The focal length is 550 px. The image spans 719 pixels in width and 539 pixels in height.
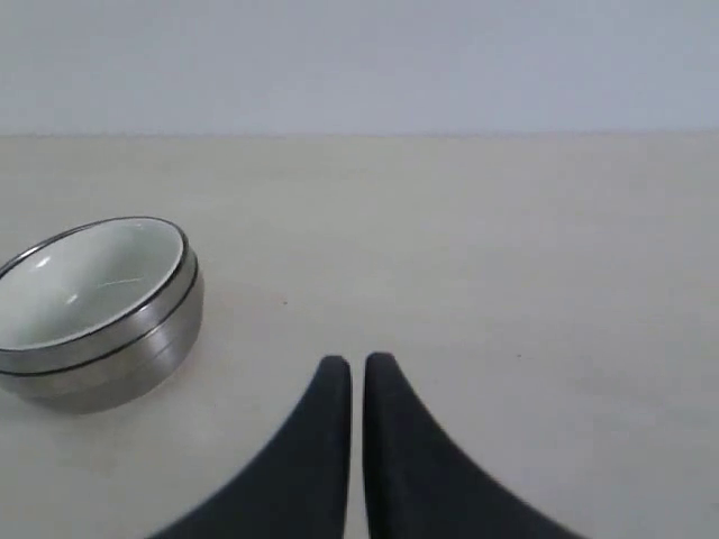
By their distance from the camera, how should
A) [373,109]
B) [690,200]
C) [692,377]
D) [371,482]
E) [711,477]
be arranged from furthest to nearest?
1. [373,109]
2. [690,200]
3. [692,377]
4. [711,477]
5. [371,482]

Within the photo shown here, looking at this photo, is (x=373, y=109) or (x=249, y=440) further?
(x=373, y=109)

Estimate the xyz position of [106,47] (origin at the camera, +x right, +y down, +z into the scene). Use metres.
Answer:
(-0.310, -0.246, 0.688)

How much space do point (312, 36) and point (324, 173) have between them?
0.15 metres

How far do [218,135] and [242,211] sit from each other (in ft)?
0.67

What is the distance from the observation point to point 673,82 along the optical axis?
54.1cm

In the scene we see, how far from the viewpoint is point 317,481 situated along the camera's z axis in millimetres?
71

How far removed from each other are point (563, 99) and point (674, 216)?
17.8cm

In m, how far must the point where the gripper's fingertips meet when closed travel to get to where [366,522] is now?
0.20

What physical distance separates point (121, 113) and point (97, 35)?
10.3 centimetres

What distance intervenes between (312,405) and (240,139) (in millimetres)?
669

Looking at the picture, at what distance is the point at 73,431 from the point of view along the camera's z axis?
357 mm

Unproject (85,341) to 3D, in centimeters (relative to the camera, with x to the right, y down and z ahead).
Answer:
(-15.1, 5.3, 31.0)

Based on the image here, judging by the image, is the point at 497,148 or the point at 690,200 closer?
the point at 690,200

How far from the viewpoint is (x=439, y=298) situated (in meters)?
0.42

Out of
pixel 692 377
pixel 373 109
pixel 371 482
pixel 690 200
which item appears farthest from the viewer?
pixel 373 109

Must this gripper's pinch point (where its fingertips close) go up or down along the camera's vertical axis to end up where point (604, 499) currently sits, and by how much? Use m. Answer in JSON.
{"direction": "down", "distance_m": 0.093}

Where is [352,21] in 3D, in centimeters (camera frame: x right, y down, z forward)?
(-0.6, -23.7, 58.5)

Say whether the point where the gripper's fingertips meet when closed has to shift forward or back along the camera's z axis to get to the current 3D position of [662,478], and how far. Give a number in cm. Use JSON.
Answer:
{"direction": "forward", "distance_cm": 16.2}

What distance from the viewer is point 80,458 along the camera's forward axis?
1.112 ft

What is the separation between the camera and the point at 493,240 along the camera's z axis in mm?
469

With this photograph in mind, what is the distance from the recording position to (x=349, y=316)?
0.41 metres

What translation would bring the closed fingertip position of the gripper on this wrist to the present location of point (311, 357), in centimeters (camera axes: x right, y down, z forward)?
(-3.2, 4.5, 26.4)

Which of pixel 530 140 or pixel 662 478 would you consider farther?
pixel 530 140

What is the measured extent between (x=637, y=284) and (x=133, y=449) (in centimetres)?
35.7

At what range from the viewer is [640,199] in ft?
1.61

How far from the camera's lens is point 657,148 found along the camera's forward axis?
22.12 inches
